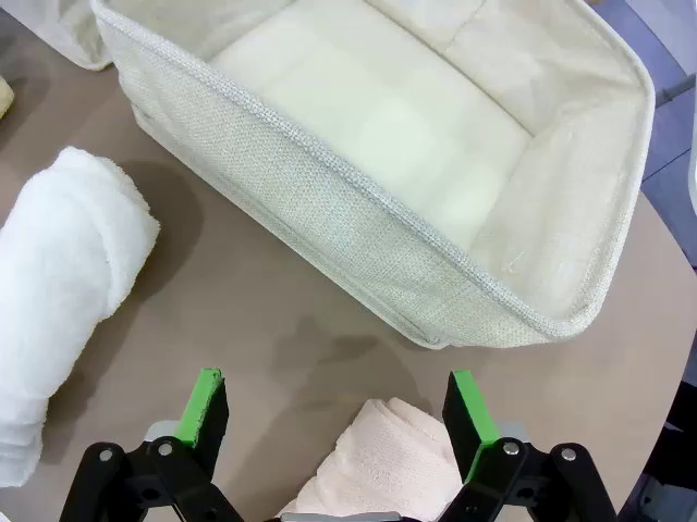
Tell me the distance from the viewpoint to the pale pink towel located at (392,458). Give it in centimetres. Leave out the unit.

23.8

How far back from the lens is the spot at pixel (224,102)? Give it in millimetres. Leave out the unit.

133

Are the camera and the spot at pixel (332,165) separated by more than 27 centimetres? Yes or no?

No.

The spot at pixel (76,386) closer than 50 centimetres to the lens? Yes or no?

Yes.

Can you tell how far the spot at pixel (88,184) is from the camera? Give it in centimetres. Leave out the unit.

16.1

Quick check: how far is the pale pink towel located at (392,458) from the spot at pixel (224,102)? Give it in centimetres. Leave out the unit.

22.5

